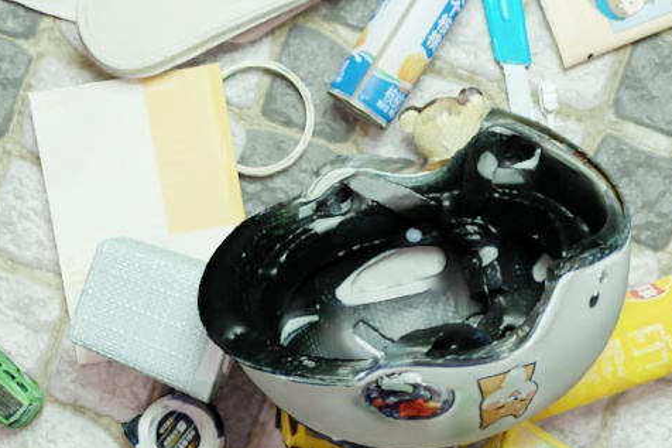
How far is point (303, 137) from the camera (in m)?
0.965
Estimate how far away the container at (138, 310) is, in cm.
93.0
